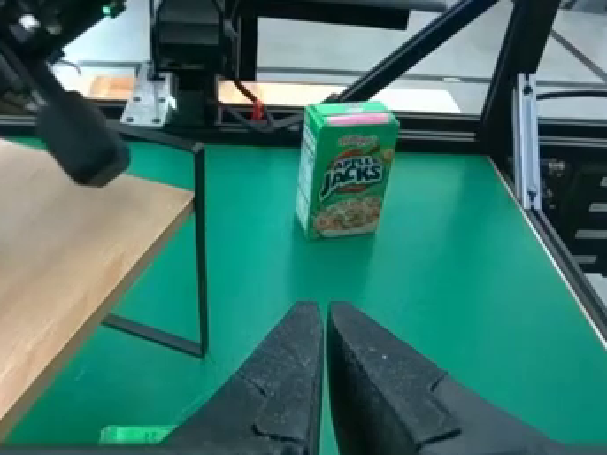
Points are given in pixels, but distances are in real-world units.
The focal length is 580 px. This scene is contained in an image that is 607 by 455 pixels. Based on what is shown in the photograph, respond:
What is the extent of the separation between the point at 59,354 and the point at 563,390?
364mm

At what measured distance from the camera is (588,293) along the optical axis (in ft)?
1.72

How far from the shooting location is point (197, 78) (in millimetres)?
639

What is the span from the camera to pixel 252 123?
672mm

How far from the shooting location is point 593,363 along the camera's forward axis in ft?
1.51

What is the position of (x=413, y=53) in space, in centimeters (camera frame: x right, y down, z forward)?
(11.6, -18.5, 61.6)

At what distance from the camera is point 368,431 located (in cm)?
7.5

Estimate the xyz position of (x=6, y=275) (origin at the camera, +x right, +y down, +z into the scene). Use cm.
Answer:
(-14.5, 2.3, 27.0)

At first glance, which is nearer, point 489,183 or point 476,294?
point 476,294

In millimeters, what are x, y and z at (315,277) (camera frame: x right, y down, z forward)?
(10, 43, 505)

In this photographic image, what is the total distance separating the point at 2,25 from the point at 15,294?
4.75 inches

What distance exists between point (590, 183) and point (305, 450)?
30.18 inches

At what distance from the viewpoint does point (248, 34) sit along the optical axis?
3.807 feet

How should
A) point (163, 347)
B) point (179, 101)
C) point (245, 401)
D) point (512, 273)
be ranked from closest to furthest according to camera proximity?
point (245, 401), point (163, 347), point (512, 273), point (179, 101)

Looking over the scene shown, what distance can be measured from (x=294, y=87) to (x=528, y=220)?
34.9cm

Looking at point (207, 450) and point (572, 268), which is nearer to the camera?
point (207, 450)

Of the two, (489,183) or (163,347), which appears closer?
(163,347)

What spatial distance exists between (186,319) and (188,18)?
31.0cm

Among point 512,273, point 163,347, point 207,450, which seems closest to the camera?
point 207,450

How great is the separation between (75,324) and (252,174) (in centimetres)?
38.7

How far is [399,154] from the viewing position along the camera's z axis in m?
0.68

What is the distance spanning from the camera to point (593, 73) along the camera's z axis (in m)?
3.12

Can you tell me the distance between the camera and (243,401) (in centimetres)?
6.7
